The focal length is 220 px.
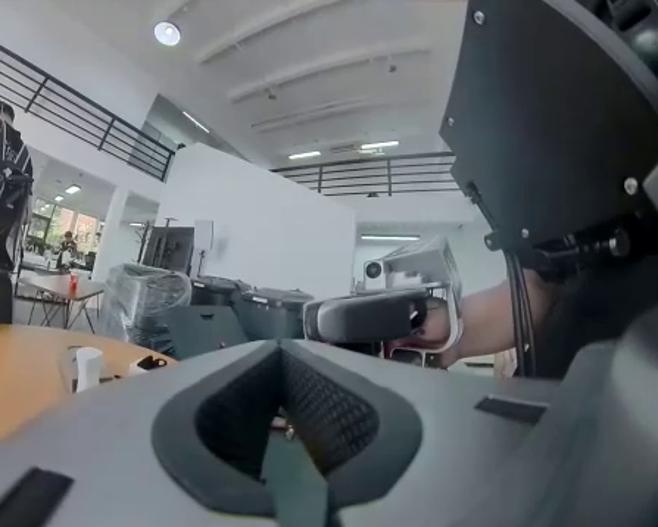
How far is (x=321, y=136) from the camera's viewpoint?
773.7 cm

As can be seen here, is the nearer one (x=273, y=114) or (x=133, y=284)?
(x=133, y=284)

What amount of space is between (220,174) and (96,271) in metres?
3.506

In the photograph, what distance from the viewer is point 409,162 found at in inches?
195.37

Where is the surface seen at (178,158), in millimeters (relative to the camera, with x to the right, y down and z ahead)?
(-3727, -2598, 4298)

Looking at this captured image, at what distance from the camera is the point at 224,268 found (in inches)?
137.23

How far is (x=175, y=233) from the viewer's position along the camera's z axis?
3.297 metres

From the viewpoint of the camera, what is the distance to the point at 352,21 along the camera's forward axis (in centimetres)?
336.2

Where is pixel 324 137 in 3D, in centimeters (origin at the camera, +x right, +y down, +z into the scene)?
(-1.3, -488.8, 782.8)

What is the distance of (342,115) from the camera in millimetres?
6621

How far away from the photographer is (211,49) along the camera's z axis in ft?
11.905

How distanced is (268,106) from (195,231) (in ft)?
19.132

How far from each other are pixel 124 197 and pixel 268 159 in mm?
6315

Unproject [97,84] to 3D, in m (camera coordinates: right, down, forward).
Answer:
(-4.866, -3.762, 2.105)

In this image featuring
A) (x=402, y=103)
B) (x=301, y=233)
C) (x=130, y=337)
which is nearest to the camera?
(x=130, y=337)

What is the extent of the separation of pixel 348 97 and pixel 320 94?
2.945 feet

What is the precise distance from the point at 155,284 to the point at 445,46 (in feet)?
24.193

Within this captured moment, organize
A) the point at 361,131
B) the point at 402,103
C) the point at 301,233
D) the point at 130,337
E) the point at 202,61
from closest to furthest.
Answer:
1. the point at 130,337
2. the point at 301,233
3. the point at 202,61
4. the point at 402,103
5. the point at 361,131

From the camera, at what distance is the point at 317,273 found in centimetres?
304.6

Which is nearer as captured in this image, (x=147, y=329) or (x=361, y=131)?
(x=147, y=329)

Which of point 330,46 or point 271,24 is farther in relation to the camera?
point 330,46

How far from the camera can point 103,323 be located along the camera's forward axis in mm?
1380

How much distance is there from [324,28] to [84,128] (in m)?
6.031
